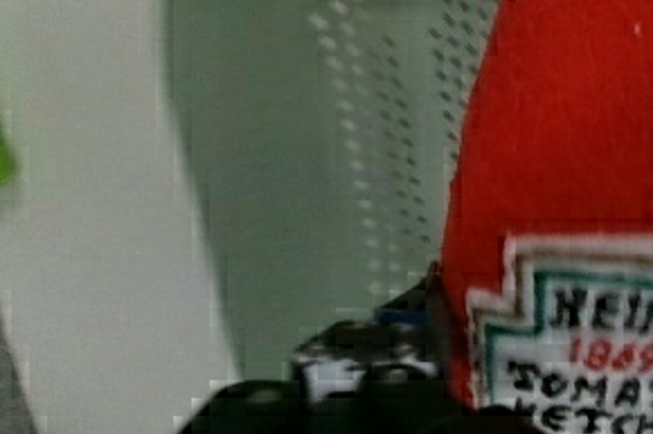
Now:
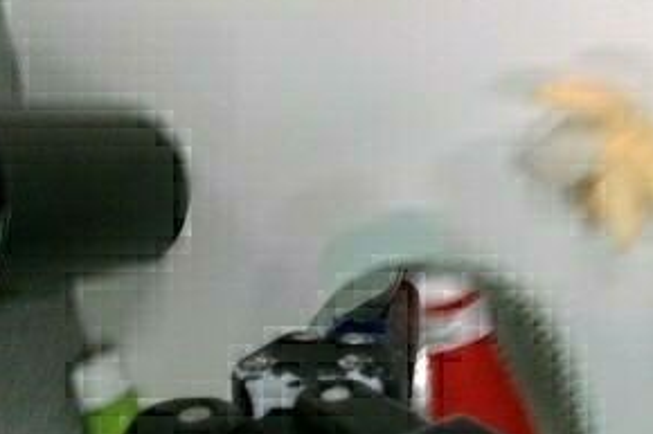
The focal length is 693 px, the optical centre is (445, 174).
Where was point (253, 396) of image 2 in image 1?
on the gripper
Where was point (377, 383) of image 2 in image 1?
on the gripper
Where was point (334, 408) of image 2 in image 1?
on the gripper
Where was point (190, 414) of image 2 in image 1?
on the gripper
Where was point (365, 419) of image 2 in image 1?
on the gripper
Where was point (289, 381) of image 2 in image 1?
on the gripper
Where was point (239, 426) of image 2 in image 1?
on the gripper
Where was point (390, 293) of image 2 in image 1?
on the gripper
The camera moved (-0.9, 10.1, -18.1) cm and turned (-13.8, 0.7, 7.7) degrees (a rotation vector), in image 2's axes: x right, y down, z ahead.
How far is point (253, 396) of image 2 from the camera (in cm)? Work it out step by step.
Match in image 1: it moves with the camera, so can't triangulate
Depth by eye ≈ 10.2 cm
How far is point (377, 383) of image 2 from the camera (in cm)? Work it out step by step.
Match in image 1: it moves with the camera, so can't triangulate
Depth by eye ≈ 10.7 cm
